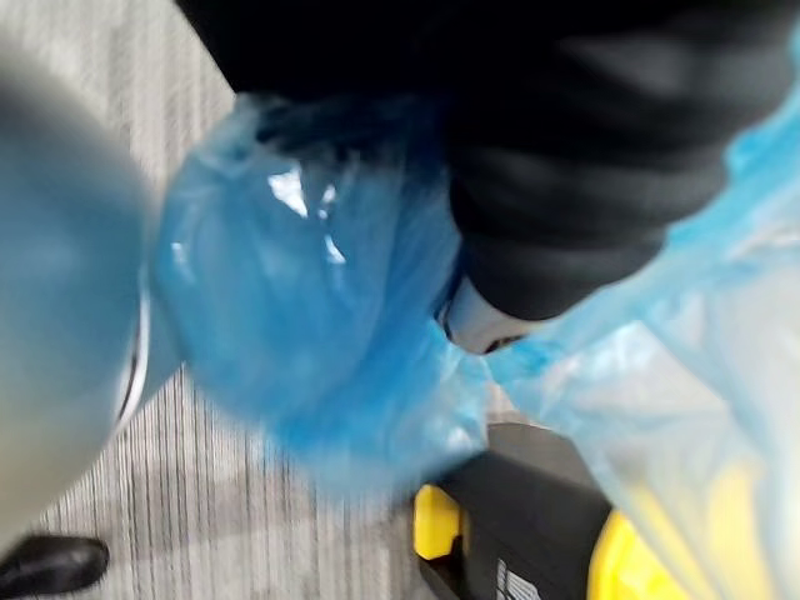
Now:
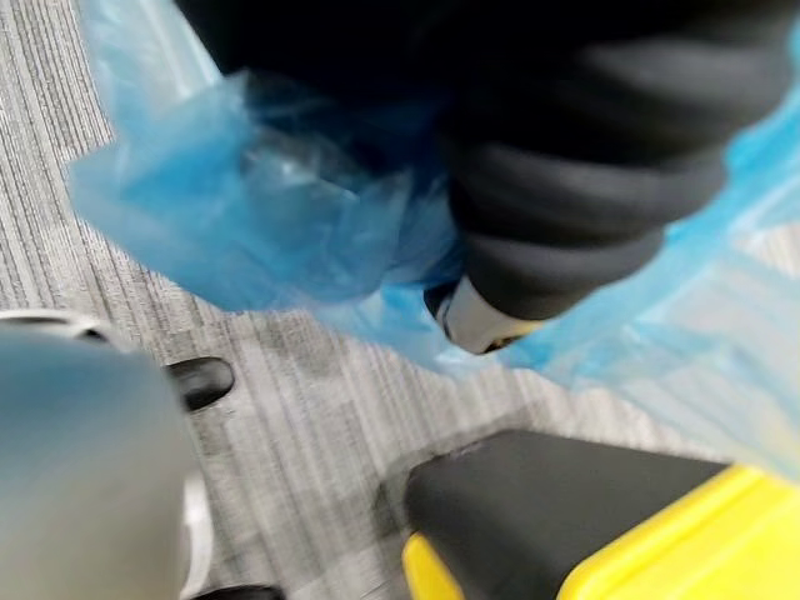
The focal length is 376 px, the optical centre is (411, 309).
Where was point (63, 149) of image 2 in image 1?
hidden
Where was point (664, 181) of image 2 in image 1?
on the gripper
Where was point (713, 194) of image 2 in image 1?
on the gripper
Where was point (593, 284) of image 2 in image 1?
on the gripper
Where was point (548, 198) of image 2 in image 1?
on the gripper
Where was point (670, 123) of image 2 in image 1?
on the gripper
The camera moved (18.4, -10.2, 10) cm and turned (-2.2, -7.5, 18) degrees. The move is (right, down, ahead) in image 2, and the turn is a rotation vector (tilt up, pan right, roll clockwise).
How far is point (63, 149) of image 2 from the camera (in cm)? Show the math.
Match in image 1: hidden, so can't triangulate
Depth ≈ 50.4 cm
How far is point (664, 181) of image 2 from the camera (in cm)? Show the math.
Match in image 1: it moves with the camera, so can't triangulate
Depth ≈ 5.0 cm
